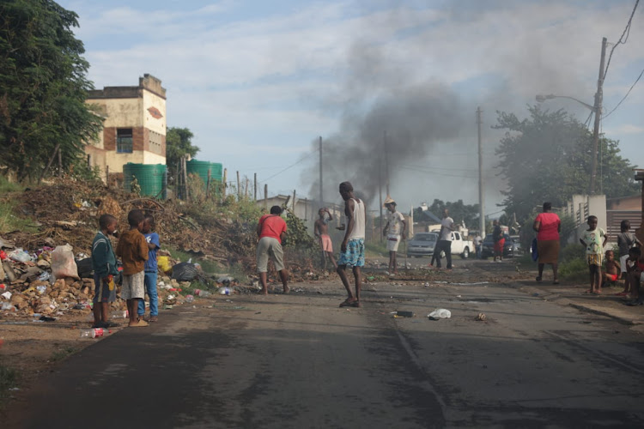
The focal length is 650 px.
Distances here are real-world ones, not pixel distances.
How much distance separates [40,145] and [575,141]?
3429cm

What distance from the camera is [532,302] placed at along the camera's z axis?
1098 centimetres

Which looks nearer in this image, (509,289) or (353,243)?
(353,243)

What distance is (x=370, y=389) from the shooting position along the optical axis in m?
4.95

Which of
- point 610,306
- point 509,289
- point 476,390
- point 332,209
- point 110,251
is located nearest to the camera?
point 476,390

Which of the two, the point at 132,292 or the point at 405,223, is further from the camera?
the point at 405,223

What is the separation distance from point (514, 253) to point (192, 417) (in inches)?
1563

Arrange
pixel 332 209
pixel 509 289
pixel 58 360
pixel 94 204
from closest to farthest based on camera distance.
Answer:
pixel 58 360 < pixel 509 289 < pixel 94 204 < pixel 332 209

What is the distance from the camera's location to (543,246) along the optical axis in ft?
46.2

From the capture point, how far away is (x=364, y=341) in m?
7.02

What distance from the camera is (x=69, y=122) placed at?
72.6 ft

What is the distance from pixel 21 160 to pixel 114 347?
15833 millimetres

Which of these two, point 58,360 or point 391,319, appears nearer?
point 58,360

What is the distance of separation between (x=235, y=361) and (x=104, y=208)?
34.3ft

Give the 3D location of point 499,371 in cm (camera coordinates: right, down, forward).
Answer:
(151, 134, 554)

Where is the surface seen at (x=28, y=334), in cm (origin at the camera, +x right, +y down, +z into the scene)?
(-337, 138, 746)

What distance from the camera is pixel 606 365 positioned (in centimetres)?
580

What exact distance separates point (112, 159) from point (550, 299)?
34890mm

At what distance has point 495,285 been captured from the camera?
14.6 meters

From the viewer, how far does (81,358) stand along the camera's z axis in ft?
19.4

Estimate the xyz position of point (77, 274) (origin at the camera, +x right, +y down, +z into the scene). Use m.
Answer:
(-4.18, 1.04, 11.12)

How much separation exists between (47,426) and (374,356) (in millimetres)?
3121

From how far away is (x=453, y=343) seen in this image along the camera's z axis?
6871 millimetres
